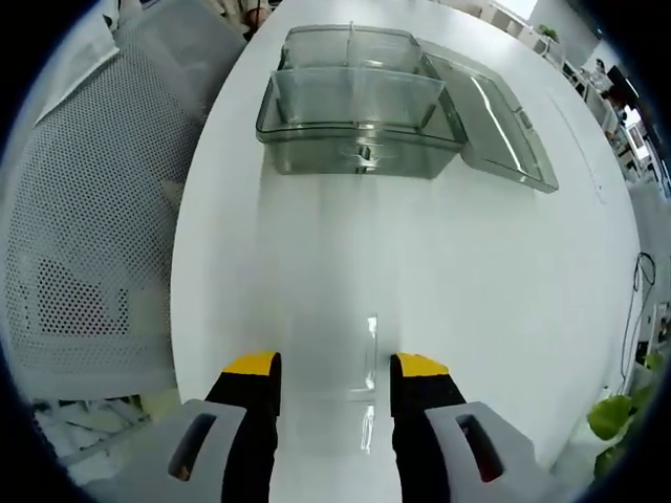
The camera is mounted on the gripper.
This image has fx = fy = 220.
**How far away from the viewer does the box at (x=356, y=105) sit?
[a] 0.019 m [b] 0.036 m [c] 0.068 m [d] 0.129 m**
[d]

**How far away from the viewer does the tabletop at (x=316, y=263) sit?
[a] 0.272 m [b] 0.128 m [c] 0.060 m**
[b]

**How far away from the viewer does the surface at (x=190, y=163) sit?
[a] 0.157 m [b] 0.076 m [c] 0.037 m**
[a]

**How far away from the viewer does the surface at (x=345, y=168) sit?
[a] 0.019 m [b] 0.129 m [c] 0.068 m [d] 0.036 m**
[b]

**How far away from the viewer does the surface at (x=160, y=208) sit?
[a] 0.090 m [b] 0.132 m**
[b]

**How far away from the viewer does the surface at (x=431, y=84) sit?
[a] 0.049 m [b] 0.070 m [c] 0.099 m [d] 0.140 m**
[c]

